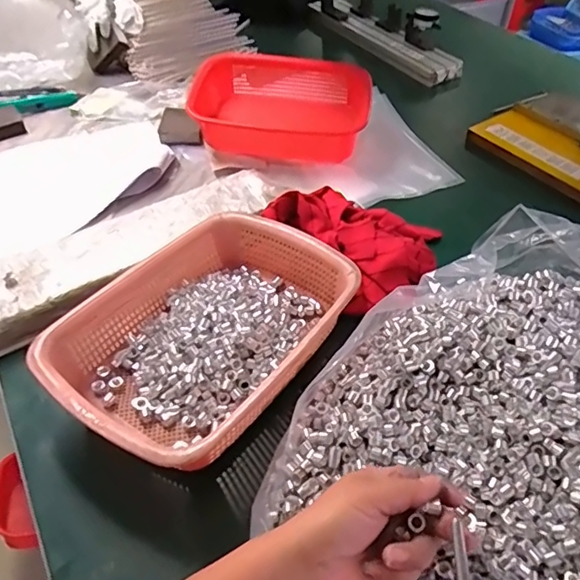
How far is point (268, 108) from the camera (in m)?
0.86
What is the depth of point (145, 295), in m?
0.50
